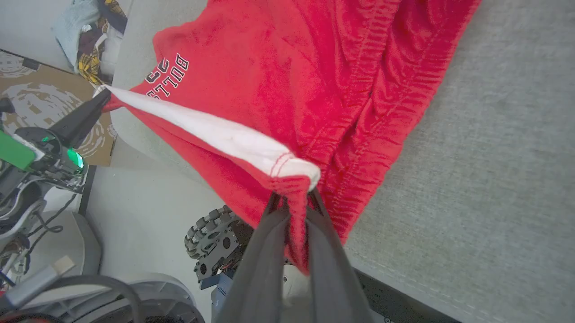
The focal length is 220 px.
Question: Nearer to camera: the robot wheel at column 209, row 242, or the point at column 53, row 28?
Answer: the robot wheel at column 209, row 242

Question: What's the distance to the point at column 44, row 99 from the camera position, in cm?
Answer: approx. 120.3 cm

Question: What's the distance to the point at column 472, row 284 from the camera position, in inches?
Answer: approx. 4.0 in

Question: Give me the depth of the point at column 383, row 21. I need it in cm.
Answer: approx. 12.1 cm

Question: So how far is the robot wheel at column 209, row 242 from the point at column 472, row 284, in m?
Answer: approx. 0.514 m

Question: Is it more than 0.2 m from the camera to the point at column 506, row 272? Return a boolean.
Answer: false

